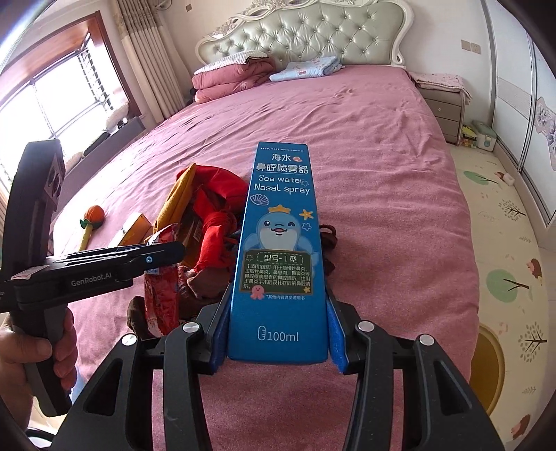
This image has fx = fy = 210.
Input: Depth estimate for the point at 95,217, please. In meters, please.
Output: about 0.469 meters
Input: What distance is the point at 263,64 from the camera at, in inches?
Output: about 53.6 inches
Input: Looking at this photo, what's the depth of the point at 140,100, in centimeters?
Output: about 160.6 centimeters
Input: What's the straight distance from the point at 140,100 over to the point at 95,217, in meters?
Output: about 2.016 meters
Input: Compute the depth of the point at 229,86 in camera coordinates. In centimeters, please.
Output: about 137.5 centimeters
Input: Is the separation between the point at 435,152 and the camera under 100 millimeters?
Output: no
